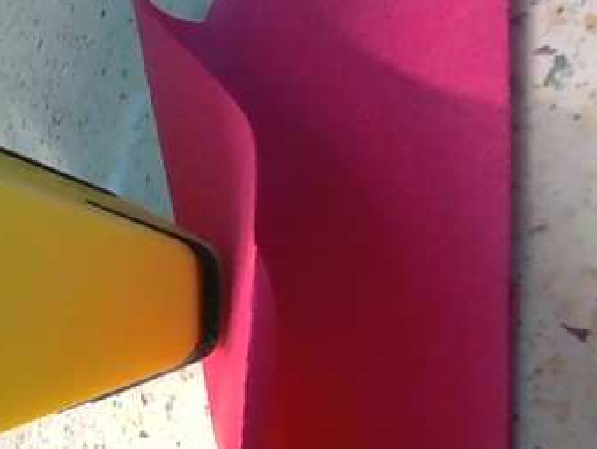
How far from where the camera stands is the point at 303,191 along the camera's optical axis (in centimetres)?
11.0

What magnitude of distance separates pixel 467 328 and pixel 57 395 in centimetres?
4.9

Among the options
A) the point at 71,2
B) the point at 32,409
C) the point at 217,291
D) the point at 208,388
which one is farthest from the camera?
the point at 71,2

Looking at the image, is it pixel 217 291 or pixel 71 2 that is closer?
pixel 217 291

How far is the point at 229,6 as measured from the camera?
135 mm

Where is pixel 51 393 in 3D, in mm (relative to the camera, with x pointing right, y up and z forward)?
(-27, -19, 72)

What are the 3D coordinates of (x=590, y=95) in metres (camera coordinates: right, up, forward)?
(0.031, 0.014, 0.079)

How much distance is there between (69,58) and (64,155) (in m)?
0.030

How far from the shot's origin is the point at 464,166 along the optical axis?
8.8 centimetres

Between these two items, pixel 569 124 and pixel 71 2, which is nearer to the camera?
pixel 569 124

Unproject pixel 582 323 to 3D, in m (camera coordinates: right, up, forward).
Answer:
(0.030, -0.011, 0.076)

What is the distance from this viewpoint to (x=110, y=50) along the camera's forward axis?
0.612 ft

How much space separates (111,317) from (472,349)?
0.043 m

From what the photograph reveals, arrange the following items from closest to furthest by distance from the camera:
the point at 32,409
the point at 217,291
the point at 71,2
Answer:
the point at 32,409
the point at 217,291
the point at 71,2

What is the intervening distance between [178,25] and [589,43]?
0.306 ft

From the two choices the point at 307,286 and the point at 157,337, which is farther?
the point at 307,286

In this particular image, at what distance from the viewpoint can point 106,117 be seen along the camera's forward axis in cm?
18.3

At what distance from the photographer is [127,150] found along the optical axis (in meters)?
0.170

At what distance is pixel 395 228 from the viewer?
9.4 centimetres

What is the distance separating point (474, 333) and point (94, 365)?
45mm

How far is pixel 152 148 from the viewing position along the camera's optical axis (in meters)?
0.159

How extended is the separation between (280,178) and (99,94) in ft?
0.311

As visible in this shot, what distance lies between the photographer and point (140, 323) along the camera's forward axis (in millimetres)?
79
